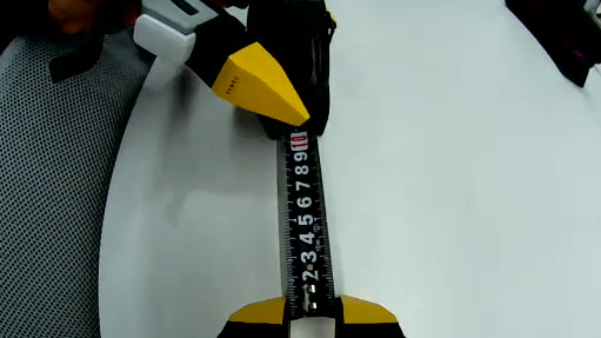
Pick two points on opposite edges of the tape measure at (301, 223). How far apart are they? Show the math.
True size: about 2.1 cm
Edge pixels: (284, 225), (326, 221)
Size in pixels = sqrt((326 - 284)^2 + (225 - 221)^2) = 42 px
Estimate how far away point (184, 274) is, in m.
0.13
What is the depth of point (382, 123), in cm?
16.7
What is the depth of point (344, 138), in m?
0.16
